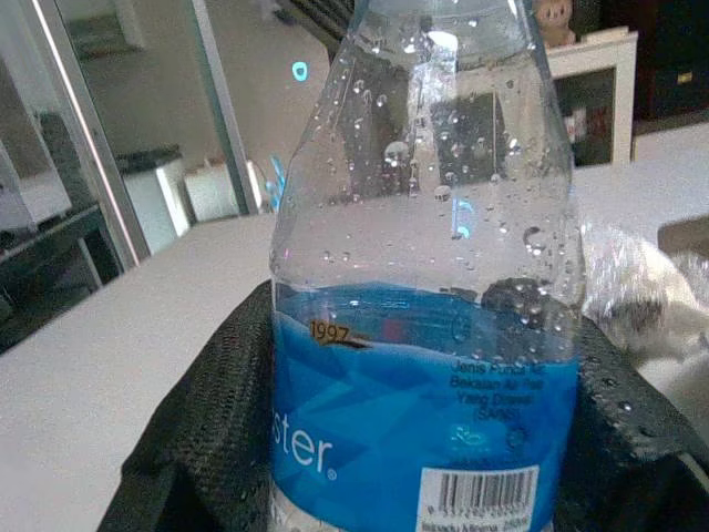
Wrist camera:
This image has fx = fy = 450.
1. How far back from the lens is the point at <534, 418> in cm? Use a full sentence.
Along the camera's viewing axis, the point at <534, 418> is 6.0 cm out.
2. the point at <315, 380> vs the point at <252, 300>, which is further away
Use a full sentence.
Of the point at <315, 380> and the point at <252, 300>, the more distant from the viewpoint is the point at <252, 300>.
3. how far away is the point at <410, 461> from the camera in this shot
Give it in cm. Use a full sentence.
The point at <410, 461> appears at a camera distance of 5.9 cm.
4. So how far away from us is the point at <288, 311> in this picture in cm? Use a full sentence.
Seen from the camera, the point at <288, 311> lies at a depth of 6.6 cm.
5. I'd like the distance from the camera to the point at <530, 460>. Give it in cm. Use a full sentence.
The point at <530, 460> appears at a camera distance of 6.1 cm.
6. So how far away from us is the point at <245, 379> in this picture in cm? Use a full sentence.
Looking through the camera, the point at <245, 379> is about 6.7 cm away.
